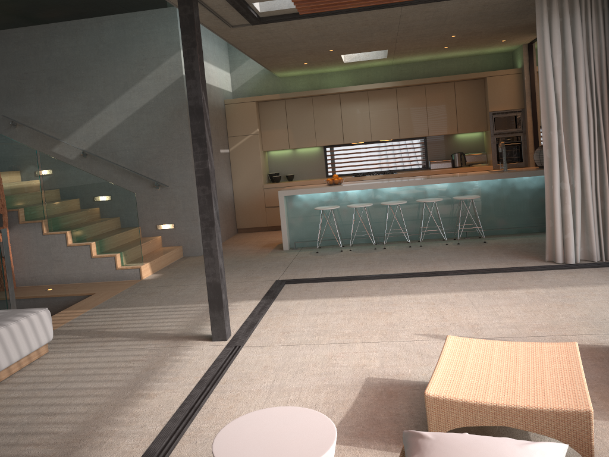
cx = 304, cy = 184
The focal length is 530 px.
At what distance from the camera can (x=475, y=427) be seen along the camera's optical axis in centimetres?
266

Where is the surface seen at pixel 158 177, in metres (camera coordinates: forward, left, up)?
(8.11, 2.25, 0.11)

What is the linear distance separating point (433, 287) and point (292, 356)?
2010 mm

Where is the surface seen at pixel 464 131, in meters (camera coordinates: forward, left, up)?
(9.62, -2.93, 0.96)

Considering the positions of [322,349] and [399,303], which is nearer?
[322,349]

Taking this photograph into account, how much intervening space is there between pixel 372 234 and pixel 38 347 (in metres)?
4.92

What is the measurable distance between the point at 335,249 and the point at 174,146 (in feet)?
9.53

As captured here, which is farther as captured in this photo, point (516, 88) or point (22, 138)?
point (516, 88)

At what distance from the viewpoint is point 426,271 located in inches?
230

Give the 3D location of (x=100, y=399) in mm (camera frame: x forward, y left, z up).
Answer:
(3327, 1293, -1361)

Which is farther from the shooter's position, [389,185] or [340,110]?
[340,110]

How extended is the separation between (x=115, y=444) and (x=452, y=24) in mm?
6189

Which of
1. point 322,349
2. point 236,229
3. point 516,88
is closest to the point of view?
point 322,349

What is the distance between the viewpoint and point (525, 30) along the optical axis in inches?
307

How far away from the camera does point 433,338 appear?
3.90m

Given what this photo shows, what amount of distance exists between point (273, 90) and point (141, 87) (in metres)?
3.08

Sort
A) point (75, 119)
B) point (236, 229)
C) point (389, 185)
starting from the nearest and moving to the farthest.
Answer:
1. point (389, 185)
2. point (75, 119)
3. point (236, 229)

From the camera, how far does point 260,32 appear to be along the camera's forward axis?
6449mm

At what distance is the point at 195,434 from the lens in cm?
283

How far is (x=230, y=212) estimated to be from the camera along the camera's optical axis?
9796 mm

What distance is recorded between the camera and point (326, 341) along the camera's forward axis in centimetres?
404

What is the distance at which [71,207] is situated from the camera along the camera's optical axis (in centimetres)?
692

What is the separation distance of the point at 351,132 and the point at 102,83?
4428 mm
